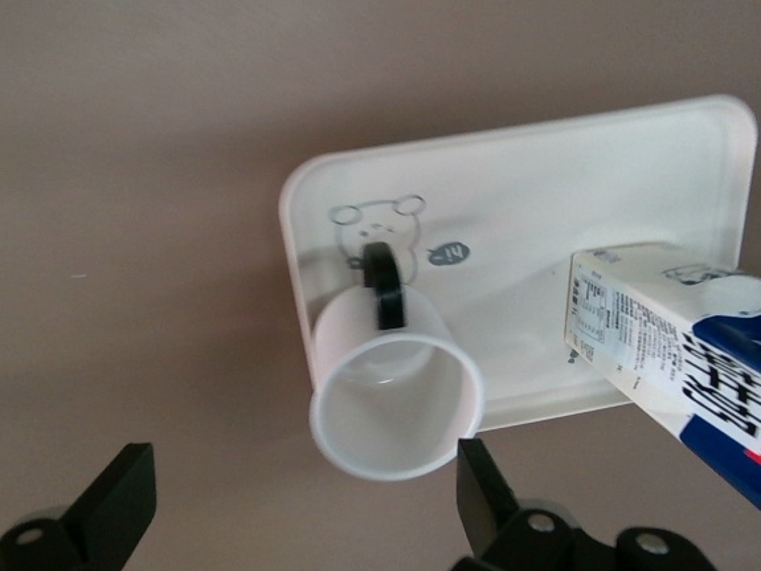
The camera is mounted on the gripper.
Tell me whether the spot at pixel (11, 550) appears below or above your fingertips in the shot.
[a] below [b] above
[a] below
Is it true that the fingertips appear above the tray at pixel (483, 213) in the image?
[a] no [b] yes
[a] no
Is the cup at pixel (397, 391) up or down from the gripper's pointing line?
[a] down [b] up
[a] down
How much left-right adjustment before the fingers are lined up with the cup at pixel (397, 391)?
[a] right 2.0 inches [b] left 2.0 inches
[a] right 2.0 inches
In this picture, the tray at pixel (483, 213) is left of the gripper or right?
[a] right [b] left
[a] right
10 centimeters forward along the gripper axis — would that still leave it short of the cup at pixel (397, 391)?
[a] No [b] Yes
[b] Yes
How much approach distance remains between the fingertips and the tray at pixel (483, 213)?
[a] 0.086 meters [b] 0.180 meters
[b] 0.180 meters
